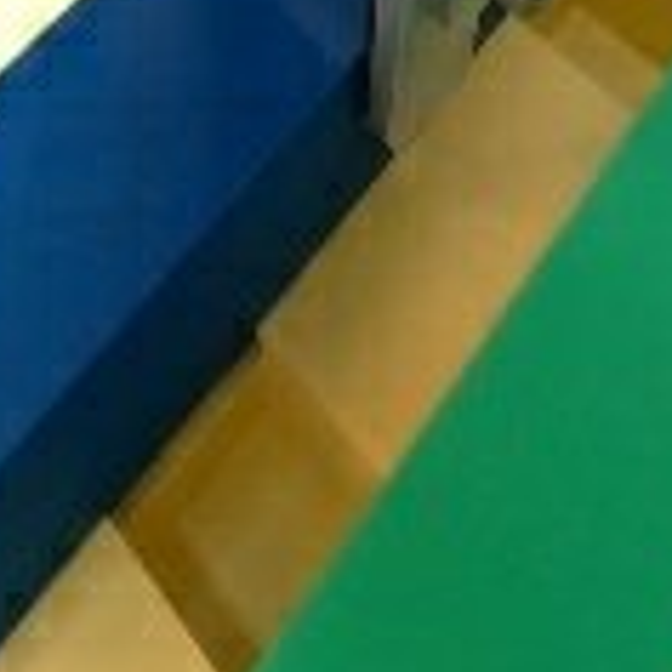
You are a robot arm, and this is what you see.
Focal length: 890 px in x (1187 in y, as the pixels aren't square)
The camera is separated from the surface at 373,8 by 0.133 m.
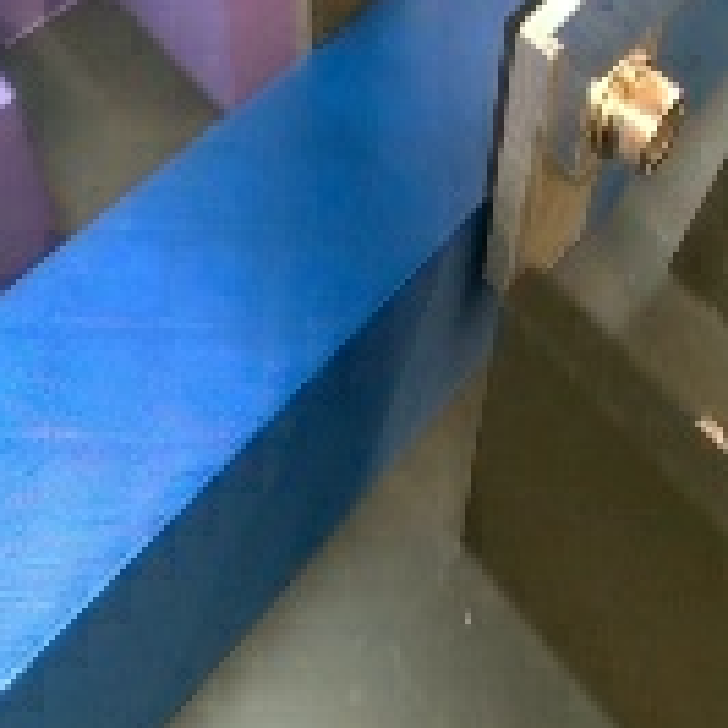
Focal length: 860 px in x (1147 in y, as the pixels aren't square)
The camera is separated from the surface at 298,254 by 0.140 m.
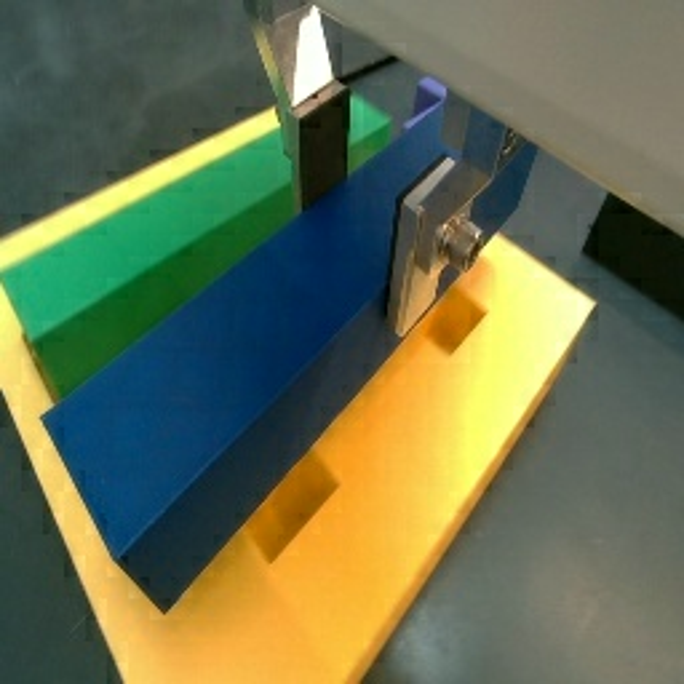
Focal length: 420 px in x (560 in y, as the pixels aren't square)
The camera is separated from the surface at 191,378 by 0.106 m.
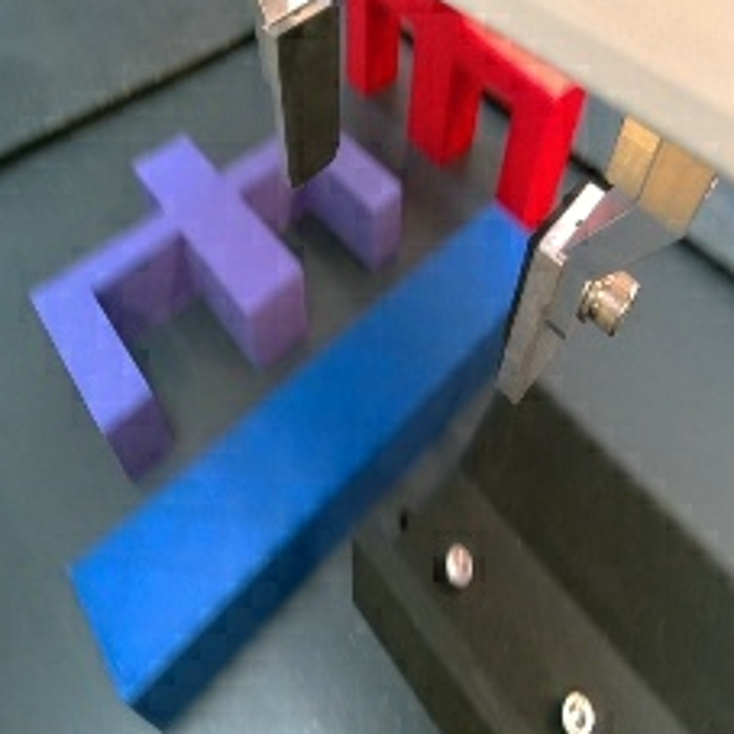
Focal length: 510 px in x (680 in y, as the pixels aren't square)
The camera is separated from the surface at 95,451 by 0.212 m.
